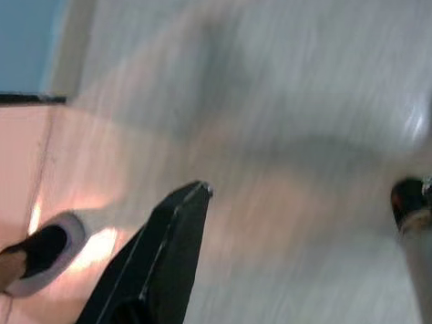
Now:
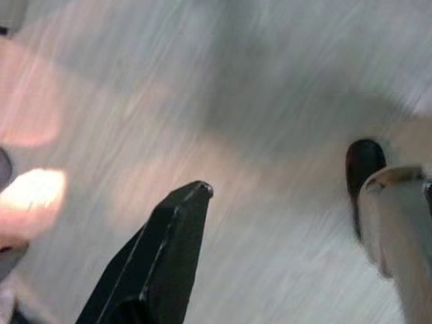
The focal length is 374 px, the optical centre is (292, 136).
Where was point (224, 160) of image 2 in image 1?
[294, 192]
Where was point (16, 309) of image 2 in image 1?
out of view
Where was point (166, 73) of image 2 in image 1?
[223, 115]
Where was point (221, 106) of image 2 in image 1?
[283, 139]
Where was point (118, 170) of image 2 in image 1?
hidden
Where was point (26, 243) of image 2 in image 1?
hidden
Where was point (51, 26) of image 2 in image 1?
[106, 87]
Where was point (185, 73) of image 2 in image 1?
[242, 112]
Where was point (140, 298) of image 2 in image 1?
on the gripper
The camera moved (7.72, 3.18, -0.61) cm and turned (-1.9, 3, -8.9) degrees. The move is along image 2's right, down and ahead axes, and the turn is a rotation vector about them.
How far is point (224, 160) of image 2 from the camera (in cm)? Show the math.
Match in image 1: (294, 192)
Lens distortion: small
Without the rotation = (294, 192) rotated by (1.9, -3, 8.9) degrees = (267, 178)
Disparity in x = 267 − 224 = 43 px
Pixels from centre = 267 − 292 = -25 px
Depth = (focal length × move right − pixels from centre × move ahead) / disparity = (374 × 7.72 − (-25) × (-0.61)) / 43 = (2887.28 − 15.25) / 43 = 2872.03 / 43 = 66.8 cm
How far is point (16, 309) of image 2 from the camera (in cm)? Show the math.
Match in image 1: out of view, so can't triangulate
Depth ≈ 77.2 cm
